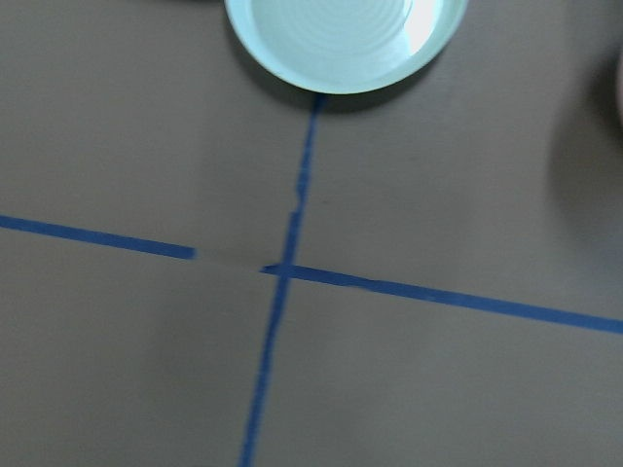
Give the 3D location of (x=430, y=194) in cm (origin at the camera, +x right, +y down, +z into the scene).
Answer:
(9.2, -2.9, 34.9)

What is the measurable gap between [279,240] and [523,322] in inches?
7.68

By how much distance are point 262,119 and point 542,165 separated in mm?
222

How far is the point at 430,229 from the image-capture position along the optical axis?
1.140ft

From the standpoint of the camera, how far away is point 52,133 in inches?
14.50

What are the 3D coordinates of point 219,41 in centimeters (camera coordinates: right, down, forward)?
(-7.6, -15.6, 36.7)

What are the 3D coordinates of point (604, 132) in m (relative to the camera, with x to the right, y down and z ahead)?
(0.226, -0.077, 0.347)

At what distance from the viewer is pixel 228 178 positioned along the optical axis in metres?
0.359

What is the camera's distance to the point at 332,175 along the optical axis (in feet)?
1.163

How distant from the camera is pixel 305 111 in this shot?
35.9cm

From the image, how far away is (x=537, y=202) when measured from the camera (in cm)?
34.5

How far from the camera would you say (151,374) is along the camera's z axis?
13.78 inches

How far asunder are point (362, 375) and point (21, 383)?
26.8 centimetres

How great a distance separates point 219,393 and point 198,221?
135 mm

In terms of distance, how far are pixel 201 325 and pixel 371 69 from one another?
240 millimetres

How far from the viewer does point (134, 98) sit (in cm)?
36.7

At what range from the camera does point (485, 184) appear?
0.348m

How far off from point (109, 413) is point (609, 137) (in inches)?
17.43
